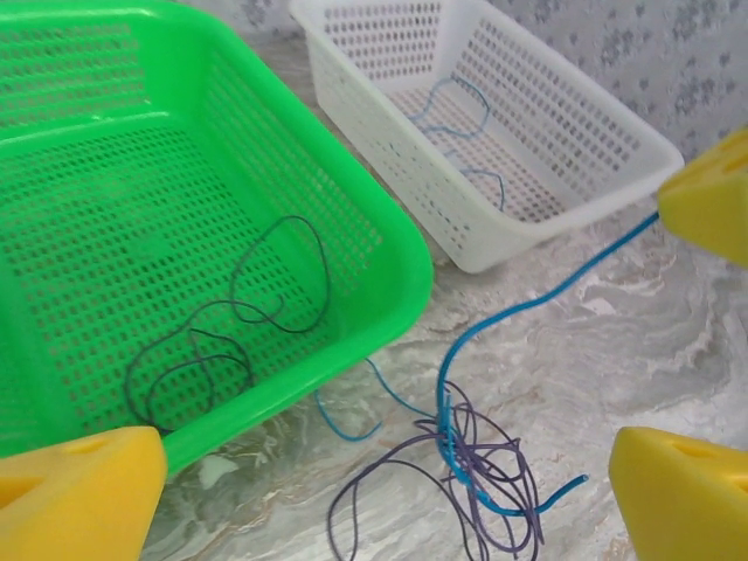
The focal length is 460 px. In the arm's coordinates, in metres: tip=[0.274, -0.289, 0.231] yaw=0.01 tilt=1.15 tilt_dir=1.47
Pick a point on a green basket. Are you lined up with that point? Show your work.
Green basket: at (403, 263)
Going straight down, the gripper lands: below the picture
Gap right in the picture ≈ 0.039 m
Gap up in the picture ≈ 0.157 m
Picture right, in the arm's axes = (cos(yaw), sin(yaw)) = (cos(0.01), sin(0.01)) = (1.000, 0.010)
Picture up, in the arm's axes = (-sin(yaw), cos(yaw)) = (-0.010, 1.000)
Move = gap right × picture right + gap up × picture up = 0.039 × (1.000, 0.010) + 0.157 × (-0.010, 1.000) = (0.037, 0.157) m
Target = tip + move = (0.274, -0.289) + (0.037, 0.157) = (0.311, -0.132) m
Distance to move = √(0.037² + 0.157²) = 0.161 m
Lined up (within 0.02 m)? 0.161 ≥ 0.02, so no
